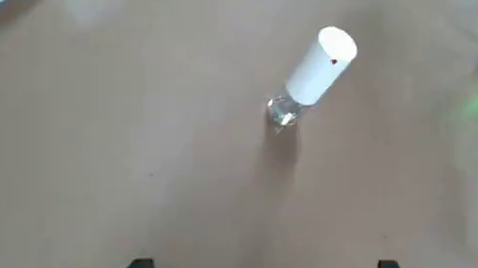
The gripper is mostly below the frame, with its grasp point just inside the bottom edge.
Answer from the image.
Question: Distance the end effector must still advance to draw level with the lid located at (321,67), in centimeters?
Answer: 38.6 cm

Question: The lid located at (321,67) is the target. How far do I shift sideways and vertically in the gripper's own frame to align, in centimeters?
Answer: right by 4.6 cm, up by 10.8 cm

